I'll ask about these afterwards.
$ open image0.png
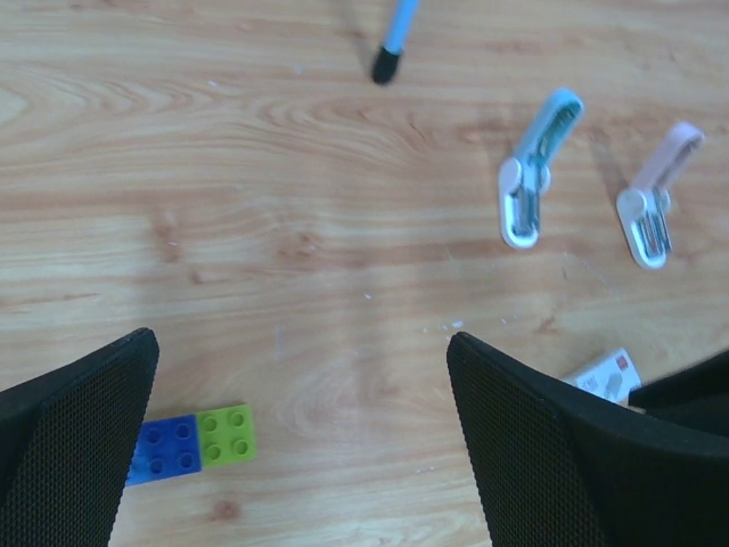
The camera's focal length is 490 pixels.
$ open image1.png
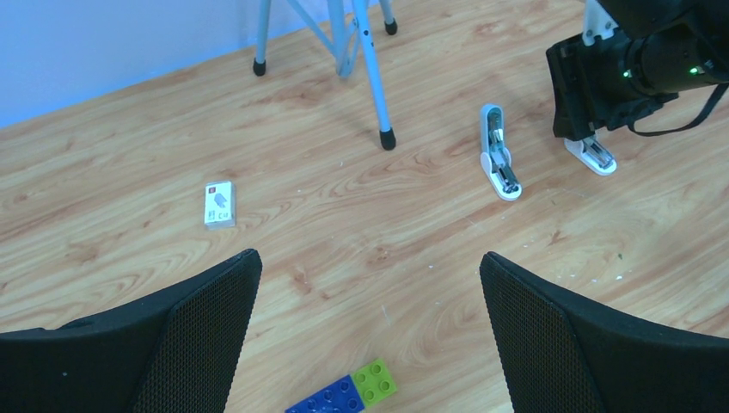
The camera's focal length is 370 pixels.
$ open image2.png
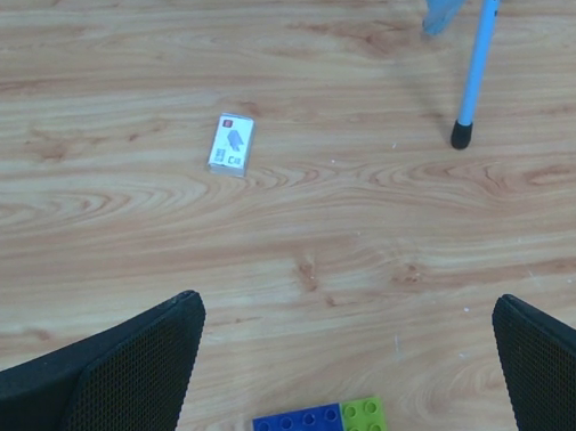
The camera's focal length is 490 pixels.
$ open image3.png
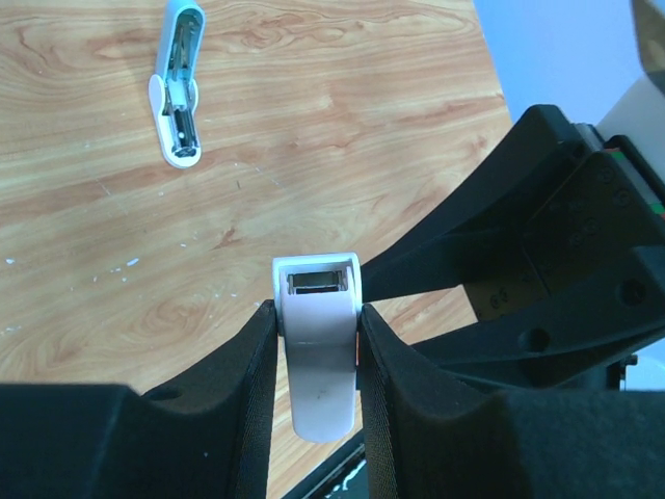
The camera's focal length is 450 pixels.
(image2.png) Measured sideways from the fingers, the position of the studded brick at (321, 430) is 2.0 cm to the left.
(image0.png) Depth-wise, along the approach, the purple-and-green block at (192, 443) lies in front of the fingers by 2.4 cm.
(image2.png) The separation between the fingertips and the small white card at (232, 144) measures 33.4 cm.
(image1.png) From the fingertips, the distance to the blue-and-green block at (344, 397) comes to 22.6 cm.
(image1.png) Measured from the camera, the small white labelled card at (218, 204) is 43.5 cm away.
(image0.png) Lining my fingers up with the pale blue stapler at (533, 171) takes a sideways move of 17.0 cm to the right.
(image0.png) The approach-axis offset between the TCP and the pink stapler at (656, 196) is 22.8 cm.
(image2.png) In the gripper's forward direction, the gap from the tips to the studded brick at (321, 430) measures 3.9 cm.
